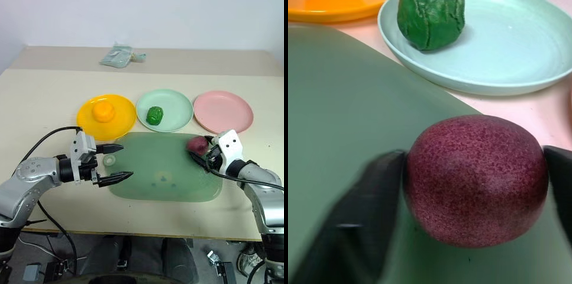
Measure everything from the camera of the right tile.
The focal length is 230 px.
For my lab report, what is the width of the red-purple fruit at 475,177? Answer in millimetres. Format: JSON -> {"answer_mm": 55}
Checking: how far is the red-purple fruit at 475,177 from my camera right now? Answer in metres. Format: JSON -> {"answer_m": 0.079}
